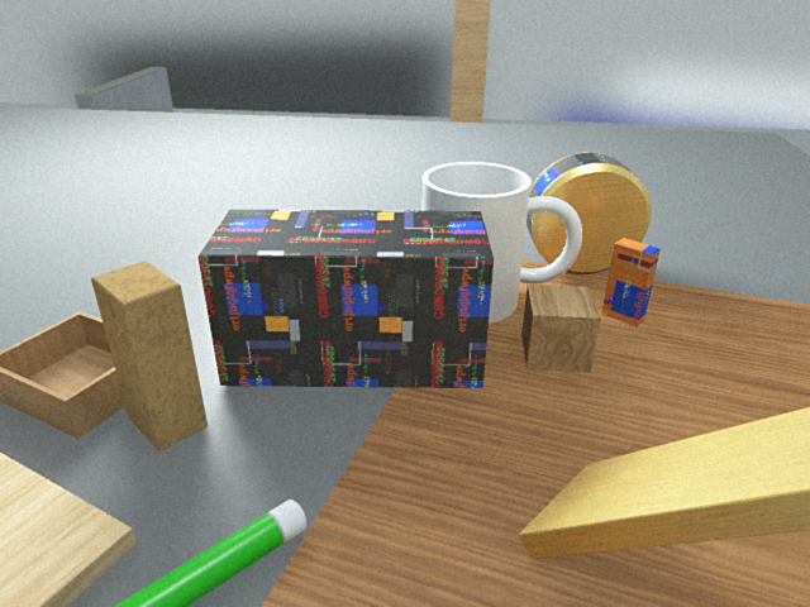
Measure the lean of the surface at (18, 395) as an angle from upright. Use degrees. 0
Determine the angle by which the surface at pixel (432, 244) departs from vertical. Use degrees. 90
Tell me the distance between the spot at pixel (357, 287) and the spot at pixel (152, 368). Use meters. 0.103
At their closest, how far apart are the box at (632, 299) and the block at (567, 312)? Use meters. 0.036
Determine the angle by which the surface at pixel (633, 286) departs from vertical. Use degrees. 0
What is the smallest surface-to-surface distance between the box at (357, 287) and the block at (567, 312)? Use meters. 0.027
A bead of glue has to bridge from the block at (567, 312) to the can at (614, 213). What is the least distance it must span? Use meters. 0.082
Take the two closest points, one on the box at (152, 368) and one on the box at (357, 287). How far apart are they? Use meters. 0.021
